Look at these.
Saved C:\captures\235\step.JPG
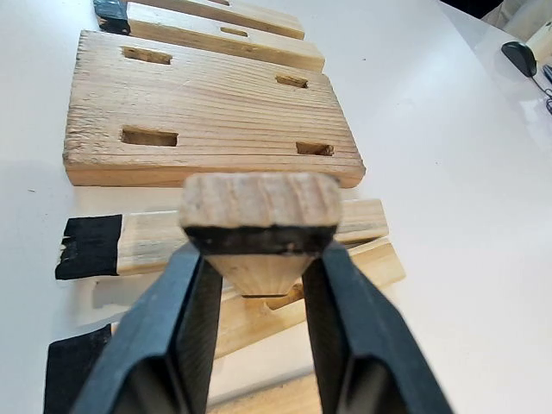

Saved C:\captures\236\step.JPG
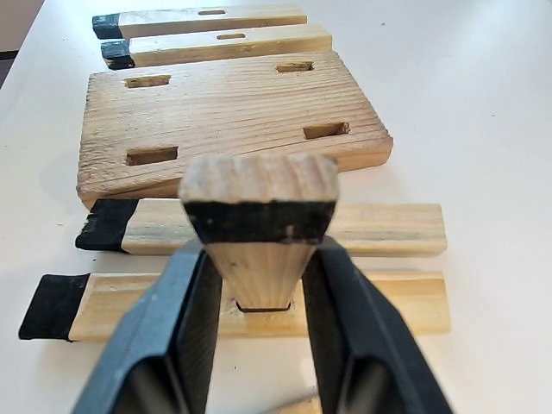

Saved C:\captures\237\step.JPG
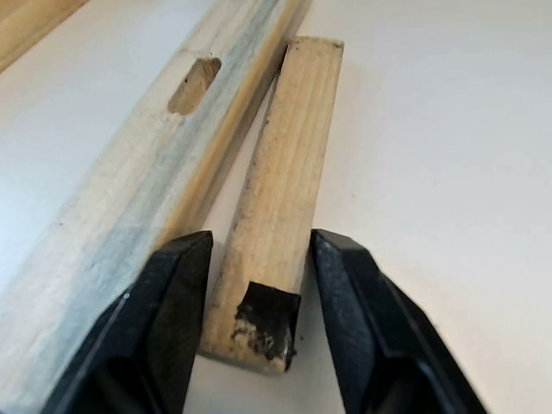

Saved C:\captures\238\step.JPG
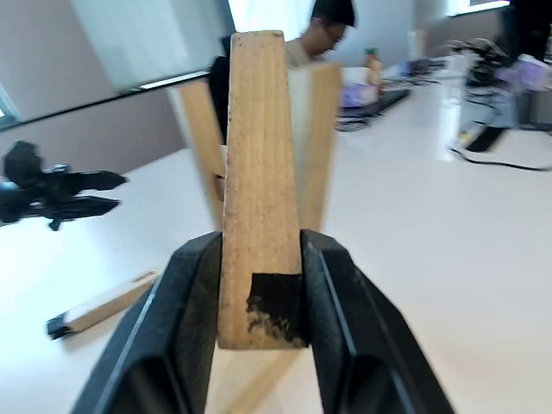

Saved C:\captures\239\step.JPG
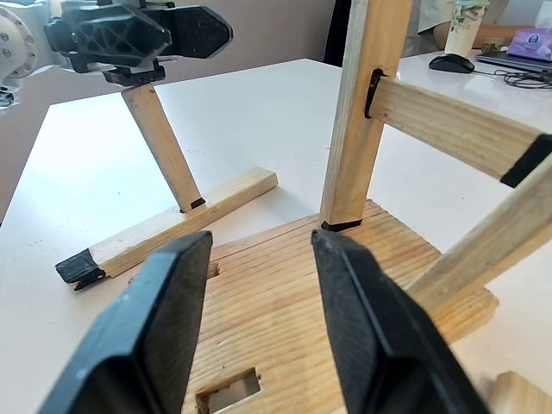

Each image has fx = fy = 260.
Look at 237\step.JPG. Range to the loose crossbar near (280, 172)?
4.2 inches
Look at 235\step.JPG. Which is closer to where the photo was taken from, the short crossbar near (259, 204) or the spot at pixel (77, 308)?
the short crossbar near (259, 204)
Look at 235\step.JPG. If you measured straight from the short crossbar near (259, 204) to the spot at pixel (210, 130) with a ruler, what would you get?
5.1 inches
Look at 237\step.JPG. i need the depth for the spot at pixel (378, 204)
4.6 inches
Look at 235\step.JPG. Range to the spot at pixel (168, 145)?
6.3 inches
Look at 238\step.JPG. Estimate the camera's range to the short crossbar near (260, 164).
4.0 inches
